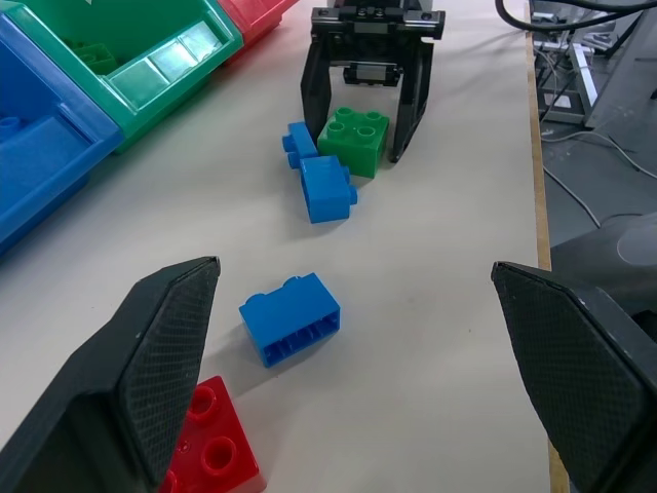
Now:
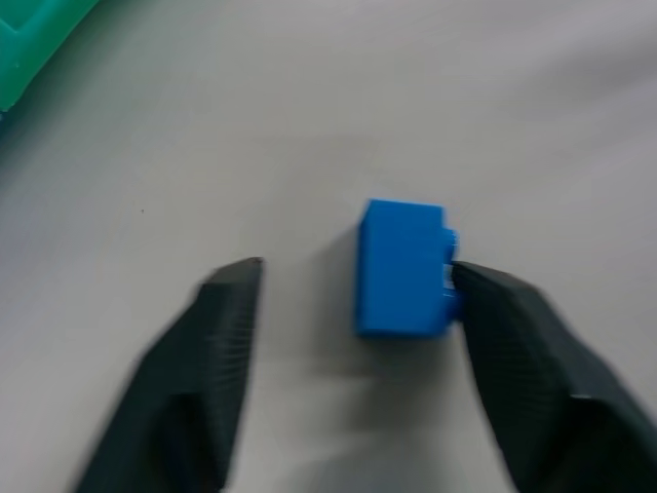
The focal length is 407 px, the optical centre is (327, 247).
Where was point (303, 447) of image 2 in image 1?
[281, 272]
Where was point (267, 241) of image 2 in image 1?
[264, 193]
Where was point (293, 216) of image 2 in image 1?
[278, 182]
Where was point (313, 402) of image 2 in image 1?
[287, 253]
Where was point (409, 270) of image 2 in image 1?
[335, 184]
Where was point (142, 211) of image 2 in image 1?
[196, 187]
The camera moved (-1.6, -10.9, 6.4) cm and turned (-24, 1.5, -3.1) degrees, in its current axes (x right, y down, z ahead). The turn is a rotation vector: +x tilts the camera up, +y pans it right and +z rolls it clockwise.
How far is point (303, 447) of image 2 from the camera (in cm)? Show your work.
In image 1: (281, 272)
Lens distortion: small
Without the rotation = (281, 272) rotated by (24, -1.5, 3.1) degrees = (270, 92)
Parallax in y = 92 - 447 = -355 px
Pixels from centre = 92 - 247 = -155 px
Depth = (focal length * move down - pixels from centre * move ahead) / parallax = (407 * (-10.9) - (-155) * 6.4) / (-355) = (-4436.3 - (-992)) / (-355) = -3444.3 / (-355) = 9.7 cm
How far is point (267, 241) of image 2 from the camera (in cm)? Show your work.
In image 1: (264, 193)
Lens distortion: small
Without the rotation = (264, 193) rotated by (24, -1.5, 3.1) degrees = (250, -8)
Parallax in y = -8 - 241 = -249 px
Pixels from centre = -8 - 247 = -255 px
Depth = (focal length * move down - pixels from centre * move ahead) / parallax = (407 * (-10.9) - (-255) * 6.4) / (-249) = (-4436.3 - (-1632)) / (-249) = -2804.3 / (-249) = 11.3 cm
